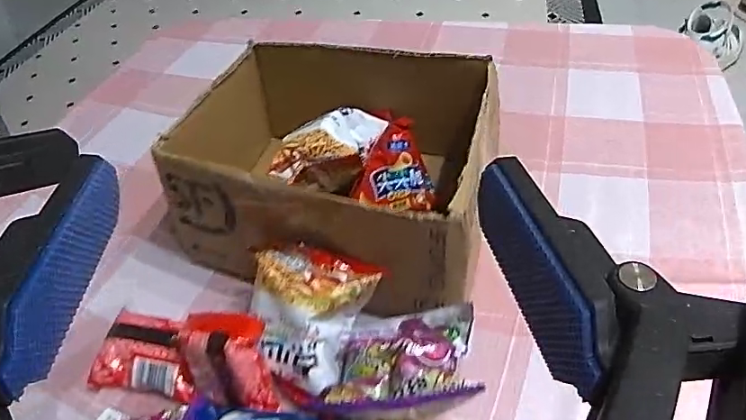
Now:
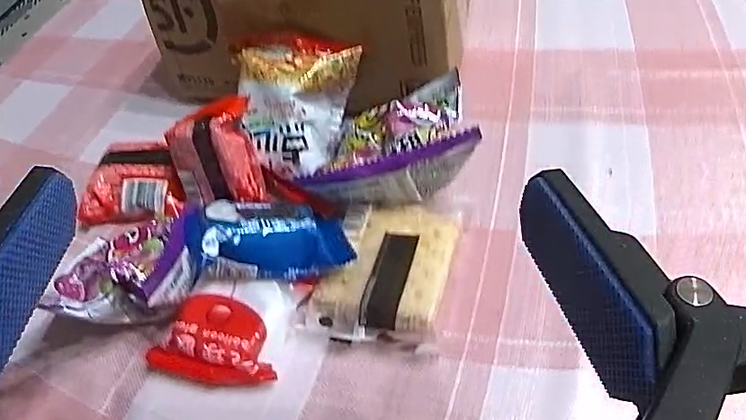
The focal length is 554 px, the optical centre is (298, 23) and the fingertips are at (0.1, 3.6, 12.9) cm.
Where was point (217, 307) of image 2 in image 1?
out of view
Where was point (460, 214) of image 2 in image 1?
out of view
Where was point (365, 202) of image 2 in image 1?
out of view
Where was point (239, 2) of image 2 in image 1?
[260, 208]
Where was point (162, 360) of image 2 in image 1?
out of view
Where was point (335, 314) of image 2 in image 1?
out of view
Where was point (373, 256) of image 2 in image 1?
out of view
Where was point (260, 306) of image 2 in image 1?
out of view
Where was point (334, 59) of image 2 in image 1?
[352, 286]
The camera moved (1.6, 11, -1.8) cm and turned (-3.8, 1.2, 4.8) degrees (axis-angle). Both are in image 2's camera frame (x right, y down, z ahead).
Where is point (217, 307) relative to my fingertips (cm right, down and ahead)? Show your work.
Same point in image 1: out of view, so can't triangulate
Estimated depth ≈ 24.7 cm
Right of the camera ≈ -4.0 cm
Down from the camera ≈ 14.1 cm
Offset = (right, down, depth) - fingertips = (-4.0, 14.1, 24.7) - (0.1, 3.6, 12.9) = (-4.1, 10.5, 11.8) cm
Between the fingers? no
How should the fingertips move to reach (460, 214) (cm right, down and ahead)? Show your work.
Same point in image 1: out of view, so can't triangulate
Estimated depth ≈ 27.6 cm
Right of the camera ≈ 8.7 cm
Down from the camera ≈ 10.3 cm
Offset = (right, down, depth) - fingertips = (8.7, 10.3, 27.6) - (0.1, 3.6, 12.9) = (8.6, 6.7, 14.7) cm
Between the fingers? no
